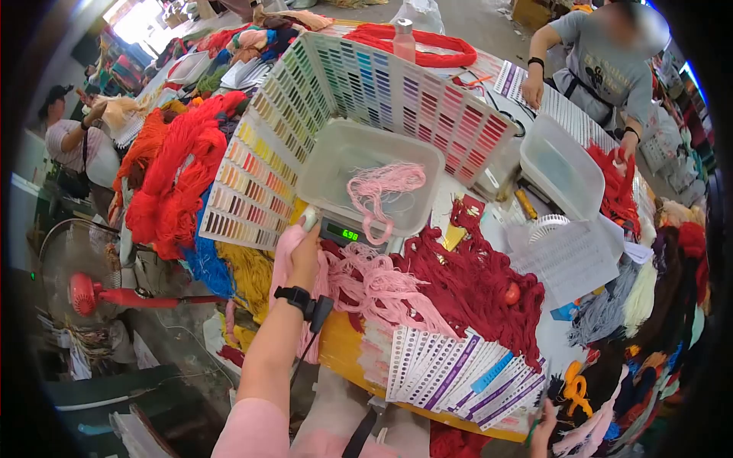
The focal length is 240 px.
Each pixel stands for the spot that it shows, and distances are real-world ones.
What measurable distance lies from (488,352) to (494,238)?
0.296 metres

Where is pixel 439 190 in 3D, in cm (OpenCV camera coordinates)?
(17.9, -9.7, 55.4)

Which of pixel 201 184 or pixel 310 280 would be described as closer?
pixel 310 280

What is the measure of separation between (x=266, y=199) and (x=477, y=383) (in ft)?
2.245

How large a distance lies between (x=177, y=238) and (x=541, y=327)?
1024mm

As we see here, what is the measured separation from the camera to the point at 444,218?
54.2 cm

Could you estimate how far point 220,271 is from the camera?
1.809 ft

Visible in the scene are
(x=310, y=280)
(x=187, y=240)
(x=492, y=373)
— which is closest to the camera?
(x=310, y=280)

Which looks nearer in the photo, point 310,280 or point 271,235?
point 310,280

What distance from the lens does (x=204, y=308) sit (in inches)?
44.92

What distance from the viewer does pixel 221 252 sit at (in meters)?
0.542

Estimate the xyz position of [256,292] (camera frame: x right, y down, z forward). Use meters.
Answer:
(-0.285, 0.163, 0.546)

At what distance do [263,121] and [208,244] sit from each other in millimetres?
374

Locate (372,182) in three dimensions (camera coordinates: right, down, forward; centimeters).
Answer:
(1.2, -10.5, 51.8)

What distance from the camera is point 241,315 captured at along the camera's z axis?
101.5 cm

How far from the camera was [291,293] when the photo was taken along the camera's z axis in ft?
1.200

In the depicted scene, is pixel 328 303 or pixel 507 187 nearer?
pixel 328 303

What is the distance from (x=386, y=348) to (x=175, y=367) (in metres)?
1.729

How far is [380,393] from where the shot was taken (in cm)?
50.1

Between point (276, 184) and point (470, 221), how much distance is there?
18.04 inches

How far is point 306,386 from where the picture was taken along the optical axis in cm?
104.4

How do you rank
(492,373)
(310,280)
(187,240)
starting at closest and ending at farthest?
(310,280), (492,373), (187,240)

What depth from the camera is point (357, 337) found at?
0.536 meters
